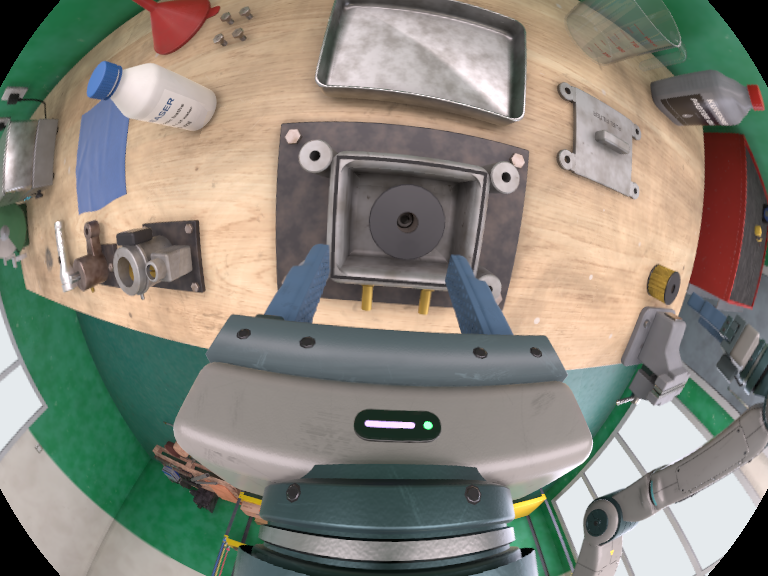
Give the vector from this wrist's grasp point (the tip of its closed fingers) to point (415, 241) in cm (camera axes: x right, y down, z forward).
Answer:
(2.3, -2.3, 5.1)

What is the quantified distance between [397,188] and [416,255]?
5.8cm

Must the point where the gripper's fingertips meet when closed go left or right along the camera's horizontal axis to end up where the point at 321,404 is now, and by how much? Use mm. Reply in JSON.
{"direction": "left", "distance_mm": 17}

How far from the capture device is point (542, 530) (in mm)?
1847

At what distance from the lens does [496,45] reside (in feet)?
0.648

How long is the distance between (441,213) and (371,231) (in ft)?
0.196

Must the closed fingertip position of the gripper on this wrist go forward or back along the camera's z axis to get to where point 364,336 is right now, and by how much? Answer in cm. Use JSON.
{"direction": "back", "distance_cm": 8.8}

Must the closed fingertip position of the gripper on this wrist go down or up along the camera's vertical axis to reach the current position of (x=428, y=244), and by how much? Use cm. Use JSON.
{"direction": "up", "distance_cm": 2.1}

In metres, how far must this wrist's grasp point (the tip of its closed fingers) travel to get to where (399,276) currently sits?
0.056

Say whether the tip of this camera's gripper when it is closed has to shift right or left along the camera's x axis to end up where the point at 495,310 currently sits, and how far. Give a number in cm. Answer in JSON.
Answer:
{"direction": "right", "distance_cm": 4.8}

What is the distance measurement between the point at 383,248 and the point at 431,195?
59 mm

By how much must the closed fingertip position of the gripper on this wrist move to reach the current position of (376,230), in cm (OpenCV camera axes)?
(-0.9, -3.1, 4.8)

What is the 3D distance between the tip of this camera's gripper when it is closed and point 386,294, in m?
0.136

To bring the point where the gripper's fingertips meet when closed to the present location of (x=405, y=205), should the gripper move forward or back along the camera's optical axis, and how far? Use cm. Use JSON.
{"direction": "forward", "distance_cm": 4.1}

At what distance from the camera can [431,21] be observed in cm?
19.0

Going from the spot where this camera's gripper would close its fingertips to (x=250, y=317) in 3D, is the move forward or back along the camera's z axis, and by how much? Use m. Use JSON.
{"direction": "back", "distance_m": 0.086}

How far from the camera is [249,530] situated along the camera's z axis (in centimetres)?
179.5

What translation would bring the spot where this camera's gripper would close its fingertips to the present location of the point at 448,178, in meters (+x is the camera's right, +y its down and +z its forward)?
(0.055, -0.083, 0.054)

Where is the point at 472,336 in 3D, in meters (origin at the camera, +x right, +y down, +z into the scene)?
(0.028, 0.015, 0.078)

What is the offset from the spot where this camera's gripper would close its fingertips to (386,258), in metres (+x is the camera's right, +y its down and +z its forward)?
(-0.001, -0.014, 0.102)
